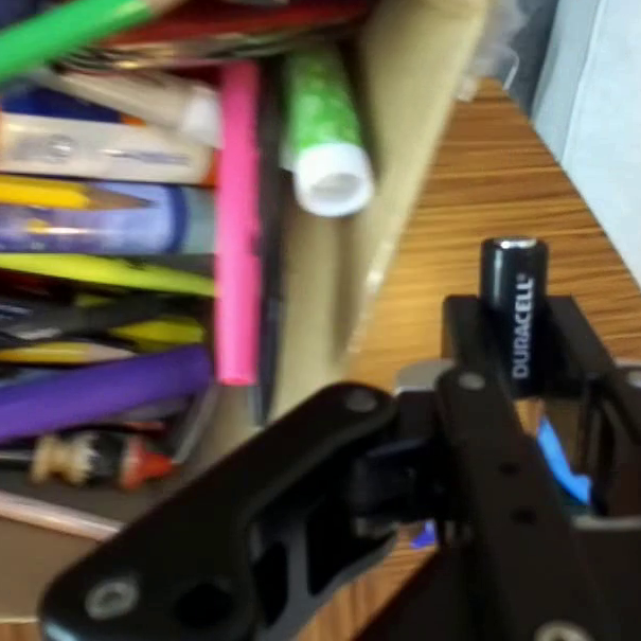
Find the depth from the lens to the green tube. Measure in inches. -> 8.5 inches
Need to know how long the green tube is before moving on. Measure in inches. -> 2.1 inches
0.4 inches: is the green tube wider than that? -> yes
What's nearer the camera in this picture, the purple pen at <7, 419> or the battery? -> the battery
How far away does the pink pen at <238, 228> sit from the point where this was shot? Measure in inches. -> 8.2 inches
